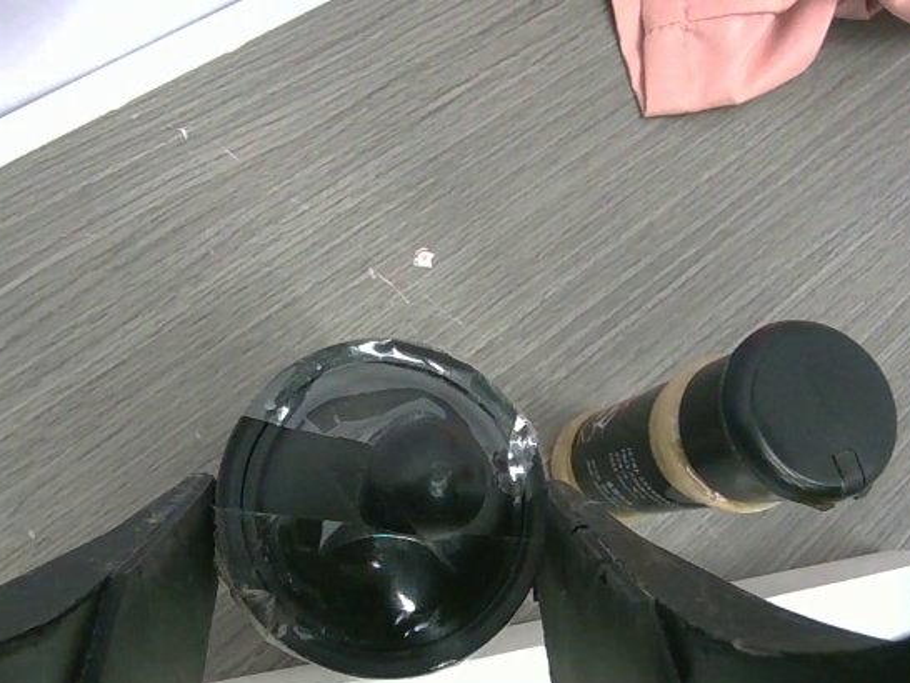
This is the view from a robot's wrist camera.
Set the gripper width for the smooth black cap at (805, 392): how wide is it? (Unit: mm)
40 millimetres
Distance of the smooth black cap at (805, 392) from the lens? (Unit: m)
0.154 metres
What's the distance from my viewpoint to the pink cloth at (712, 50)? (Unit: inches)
11.2 inches
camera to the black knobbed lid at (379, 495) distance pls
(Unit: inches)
4.9 inches
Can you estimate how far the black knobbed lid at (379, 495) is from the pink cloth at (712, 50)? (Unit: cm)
25.9 centimetres
